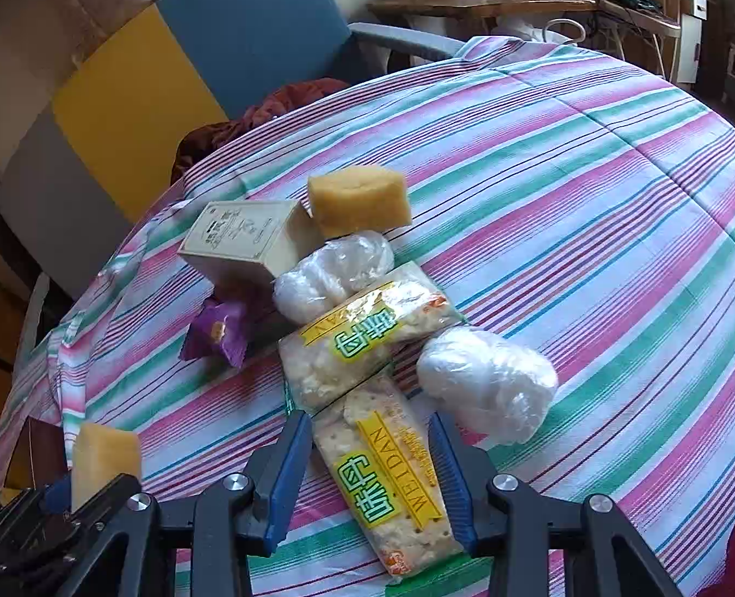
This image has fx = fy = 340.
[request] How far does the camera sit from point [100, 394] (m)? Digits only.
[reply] 0.246
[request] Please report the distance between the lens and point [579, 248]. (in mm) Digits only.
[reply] 181
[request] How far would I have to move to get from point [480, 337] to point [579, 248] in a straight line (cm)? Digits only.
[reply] 10.3
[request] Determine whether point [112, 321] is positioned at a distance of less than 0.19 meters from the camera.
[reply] no
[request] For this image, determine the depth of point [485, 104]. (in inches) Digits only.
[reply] 11.4
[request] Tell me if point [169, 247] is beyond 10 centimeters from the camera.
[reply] yes
